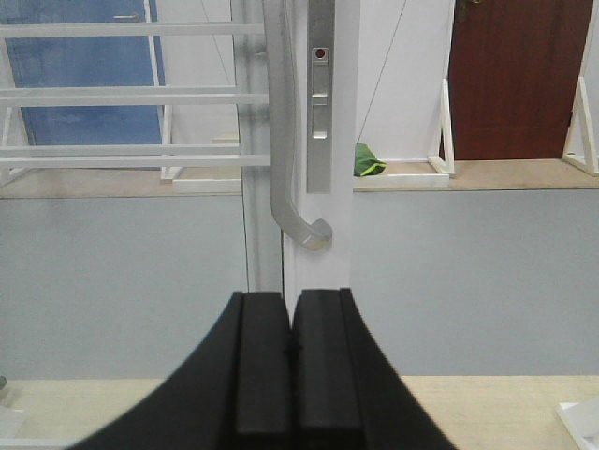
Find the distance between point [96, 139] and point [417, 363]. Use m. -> 1.192 m
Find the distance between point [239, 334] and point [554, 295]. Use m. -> 1.880 m
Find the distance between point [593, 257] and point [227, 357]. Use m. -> 2.258 m
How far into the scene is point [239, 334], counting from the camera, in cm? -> 9.6 cm
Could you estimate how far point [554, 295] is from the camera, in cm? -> 167.7 cm
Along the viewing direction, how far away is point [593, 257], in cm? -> 193.4 cm
